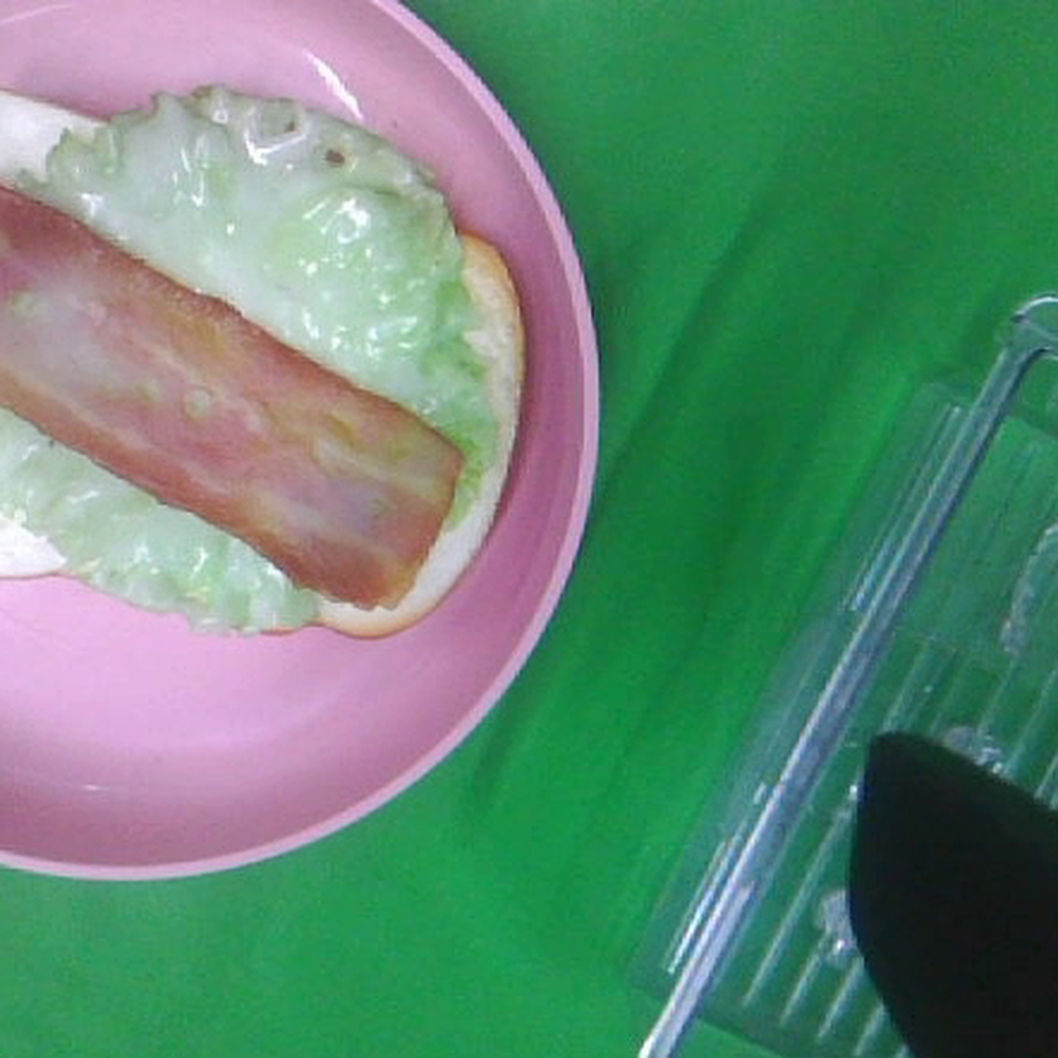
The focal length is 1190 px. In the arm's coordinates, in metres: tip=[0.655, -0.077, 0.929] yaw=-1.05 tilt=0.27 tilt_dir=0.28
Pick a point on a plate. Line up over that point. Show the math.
Plate: at (94, 740)
Where the gripper would land: (320, 606)
Offset right in the picture ≈ -0.053 m
Offset up in the picture ≈ -0.036 m
Picture right, in the arm's axes = (cos(yaw), sin(yaw)) = (cos(-1.05), sin(-1.05)) = (0.498, -0.867)
Picture up, in the arm's axes = (-sin(yaw), cos(yaw)) = (0.867, 0.498)
Move = offset right × picture right + offset up × picture up = -0.053 × (0.498, -0.867) + (-0.036) × (0.867, 0.498) = (-0.058, 0.028) m
Target = tip + move = (0.655, -0.077) + (-0.058, 0.028) = (0.597, -0.049) m
Distance to move = √((-0.058)² + 0.028²) = 0.064 m
Lined up before the move (within 0.02 m)? 0.064 ≥ 0.02, so no
